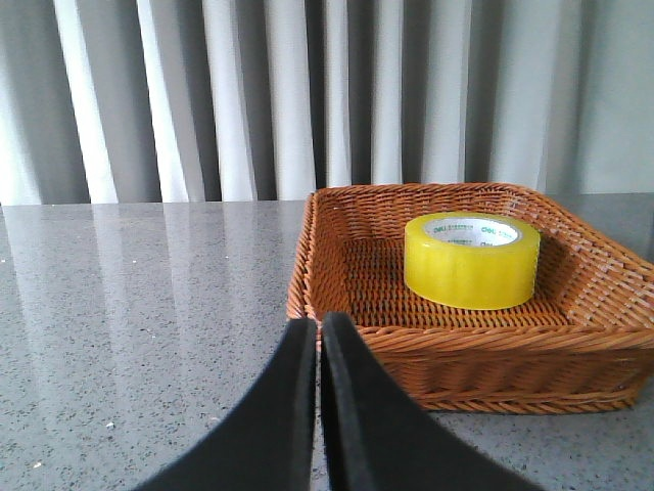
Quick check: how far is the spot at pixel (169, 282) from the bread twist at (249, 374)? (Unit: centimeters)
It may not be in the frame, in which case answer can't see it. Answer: can't see it
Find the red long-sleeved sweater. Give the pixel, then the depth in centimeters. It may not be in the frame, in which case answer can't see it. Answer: can't see it
Depth estimate for the spot at pixel (478, 447), please. (Unit: centimeters) Answer: 27.4 centimeters
Guess how far the brown basket at (491, 353) is from the lens. (Unit: centimeters)
It may not be in the frame, in which case answer can't see it. Answer: 25.6 centimeters
